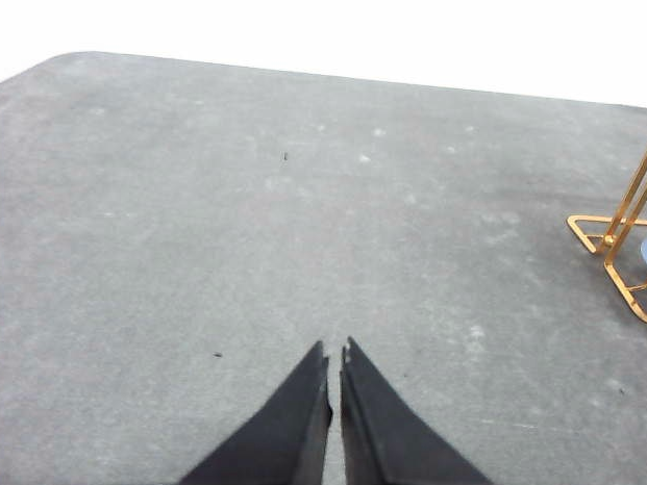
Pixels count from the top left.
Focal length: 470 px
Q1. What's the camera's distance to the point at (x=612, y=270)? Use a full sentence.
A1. The point at (x=612, y=270) is at a depth of 34.3 cm.

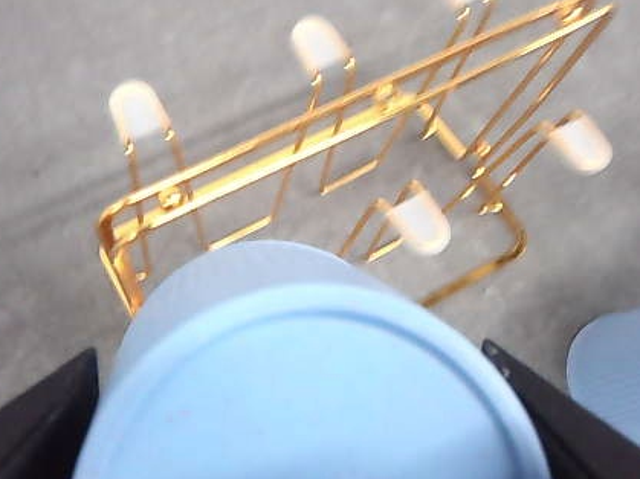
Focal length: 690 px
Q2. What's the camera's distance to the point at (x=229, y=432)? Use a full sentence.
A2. The point at (x=229, y=432) is at a depth of 8.7 cm.

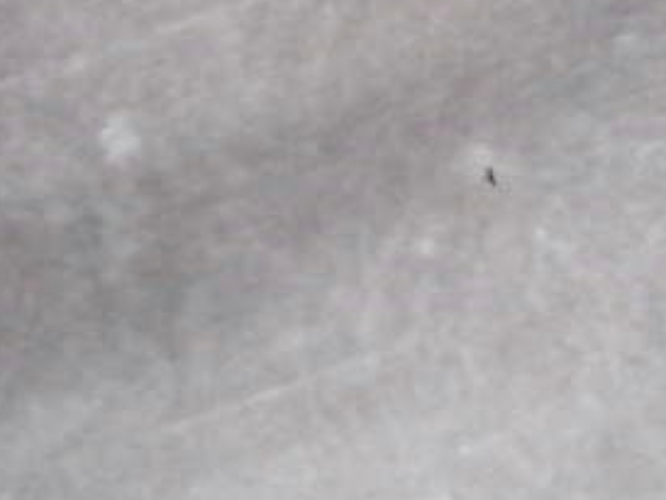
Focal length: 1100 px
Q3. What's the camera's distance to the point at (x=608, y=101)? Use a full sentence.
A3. The point at (x=608, y=101) is at a depth of 24.3 cm.

